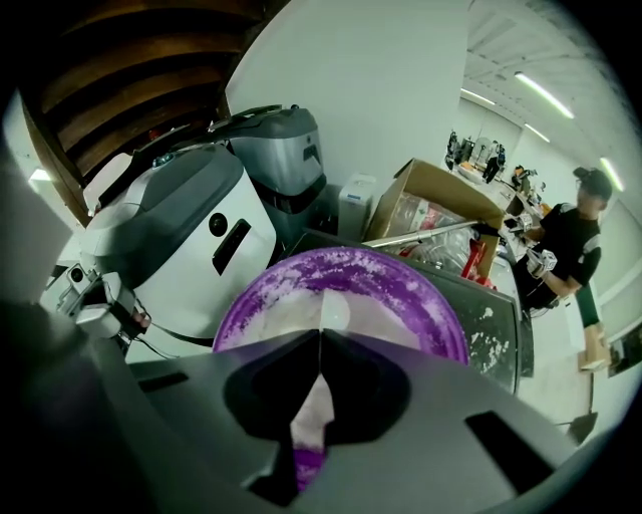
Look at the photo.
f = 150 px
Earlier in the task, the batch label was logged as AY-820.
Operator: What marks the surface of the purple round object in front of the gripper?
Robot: White powdery patches
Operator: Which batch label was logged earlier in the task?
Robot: The batch label logged earlier was AY-820.
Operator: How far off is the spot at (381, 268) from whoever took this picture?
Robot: Roughly 4.7 inches.
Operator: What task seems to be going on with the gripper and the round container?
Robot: Scooping or handling white powdery material
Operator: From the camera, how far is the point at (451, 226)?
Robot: Roughly 19.8 inches.
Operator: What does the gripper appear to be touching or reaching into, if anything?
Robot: A purple round container with white residue
